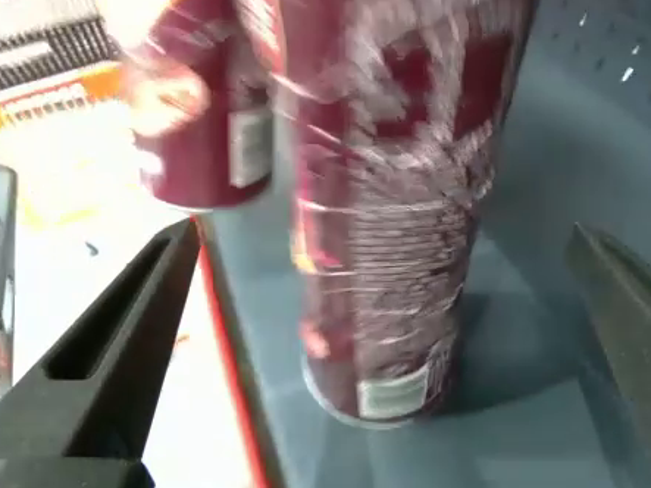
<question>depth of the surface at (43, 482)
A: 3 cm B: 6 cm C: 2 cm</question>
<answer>B</answer>
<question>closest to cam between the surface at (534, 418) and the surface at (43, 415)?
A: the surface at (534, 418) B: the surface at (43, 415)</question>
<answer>B</answer>
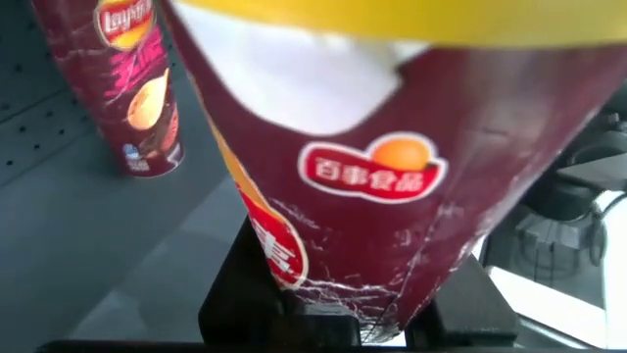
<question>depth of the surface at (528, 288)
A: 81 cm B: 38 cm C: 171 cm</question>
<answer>B</answer>
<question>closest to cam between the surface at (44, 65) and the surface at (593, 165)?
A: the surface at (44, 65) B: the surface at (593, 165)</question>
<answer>A</answer>
